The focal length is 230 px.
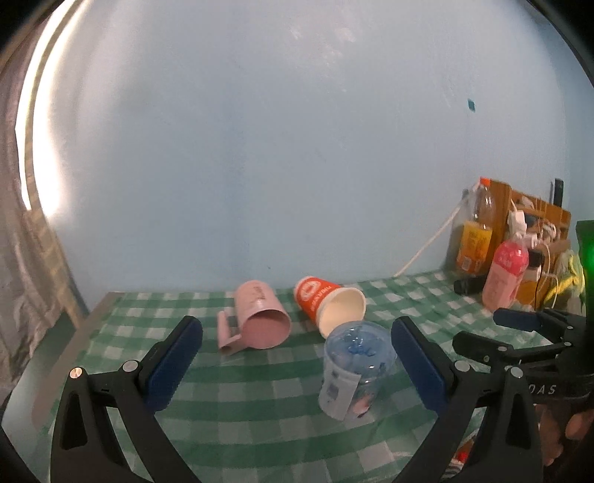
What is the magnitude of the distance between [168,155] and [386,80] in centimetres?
45.4

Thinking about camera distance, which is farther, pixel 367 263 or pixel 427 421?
pixel 367 263

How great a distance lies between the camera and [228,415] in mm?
197

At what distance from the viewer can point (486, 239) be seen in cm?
41.2

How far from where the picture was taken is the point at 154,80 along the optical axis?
27.7 centimetres

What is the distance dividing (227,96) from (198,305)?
1.263ft

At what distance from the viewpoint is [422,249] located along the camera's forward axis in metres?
0.500

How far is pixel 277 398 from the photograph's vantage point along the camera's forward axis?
0.750ft

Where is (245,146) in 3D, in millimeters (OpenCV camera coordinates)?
(-87, -177, 362)

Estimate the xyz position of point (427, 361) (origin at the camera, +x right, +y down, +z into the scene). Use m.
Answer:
(0.049, 0.041, 0.066)

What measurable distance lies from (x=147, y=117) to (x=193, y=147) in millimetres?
121

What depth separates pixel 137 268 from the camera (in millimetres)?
398

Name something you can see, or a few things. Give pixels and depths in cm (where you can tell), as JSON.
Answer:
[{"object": "orange paper cup", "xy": [329, 307], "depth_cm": 32.6}, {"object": "green checked tablecloth", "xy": [260, 394], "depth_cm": 23.2}, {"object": "pink mug", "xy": [258, 320]}, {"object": "clear blue plastic cup", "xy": [355, 366]}, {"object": "wooden rack", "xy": [535, 227]}]

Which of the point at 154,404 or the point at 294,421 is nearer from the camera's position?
the point at 154,404

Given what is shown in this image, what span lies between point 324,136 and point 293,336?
348 mm

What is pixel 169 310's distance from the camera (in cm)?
36.6

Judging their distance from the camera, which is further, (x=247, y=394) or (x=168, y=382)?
(x=247, y=394)

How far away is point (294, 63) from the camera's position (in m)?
0.317
